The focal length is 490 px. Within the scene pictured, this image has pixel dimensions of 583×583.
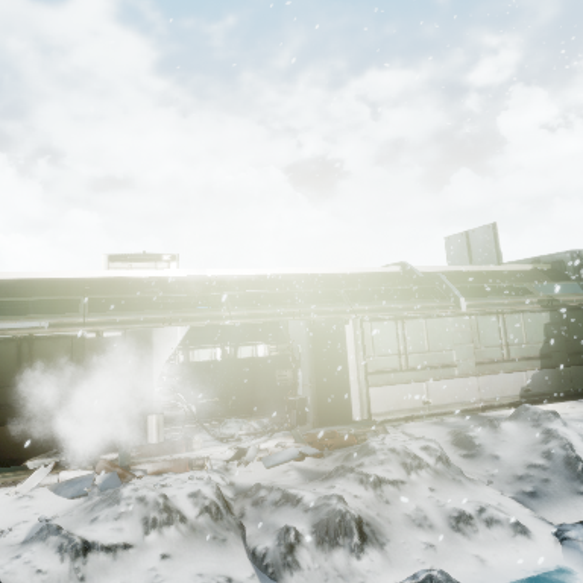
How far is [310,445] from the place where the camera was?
1096cm

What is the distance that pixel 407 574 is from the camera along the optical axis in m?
7.44

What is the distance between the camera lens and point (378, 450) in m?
10.0

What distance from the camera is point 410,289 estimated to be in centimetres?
1680

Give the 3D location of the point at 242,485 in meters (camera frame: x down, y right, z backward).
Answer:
(3.74, -1.00, -9.75)

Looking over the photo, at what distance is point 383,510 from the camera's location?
8.54 m

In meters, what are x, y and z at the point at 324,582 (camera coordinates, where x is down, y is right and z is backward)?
(3.99, 0.42, -7.13)

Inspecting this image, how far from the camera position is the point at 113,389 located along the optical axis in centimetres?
1120

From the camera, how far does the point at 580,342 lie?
1651 centimetres

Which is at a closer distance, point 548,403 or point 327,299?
point 548,403

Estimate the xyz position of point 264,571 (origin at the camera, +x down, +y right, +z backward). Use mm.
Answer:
(3901, -403, -7155)

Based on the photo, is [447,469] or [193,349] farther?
[193,349]

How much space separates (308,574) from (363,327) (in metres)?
7.26

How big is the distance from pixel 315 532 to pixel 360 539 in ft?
2.21

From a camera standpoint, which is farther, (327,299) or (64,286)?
(327,299)

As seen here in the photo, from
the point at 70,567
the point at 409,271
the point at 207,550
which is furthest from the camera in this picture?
the point at 409,271

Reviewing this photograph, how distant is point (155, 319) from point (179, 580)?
21.4 ft

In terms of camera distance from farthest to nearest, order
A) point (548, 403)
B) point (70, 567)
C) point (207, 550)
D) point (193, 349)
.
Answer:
point (193, 349), point (548, 403), point (207, 550), point (70, 567)

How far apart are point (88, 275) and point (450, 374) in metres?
10.8

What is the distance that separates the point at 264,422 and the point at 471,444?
16.3 ft

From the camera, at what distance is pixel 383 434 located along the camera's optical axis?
1252 cm

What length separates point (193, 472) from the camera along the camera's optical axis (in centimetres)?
979

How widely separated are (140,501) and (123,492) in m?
0.39
